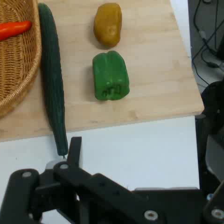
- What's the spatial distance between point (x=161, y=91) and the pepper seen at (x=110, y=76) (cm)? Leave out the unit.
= 11.1
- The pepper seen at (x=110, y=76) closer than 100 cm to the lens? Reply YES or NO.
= YES
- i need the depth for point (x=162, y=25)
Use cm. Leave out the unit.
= 59.7
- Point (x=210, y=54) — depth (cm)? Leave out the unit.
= 118.9
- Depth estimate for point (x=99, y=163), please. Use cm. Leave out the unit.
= 46.5
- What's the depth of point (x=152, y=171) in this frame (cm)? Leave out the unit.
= 46.5
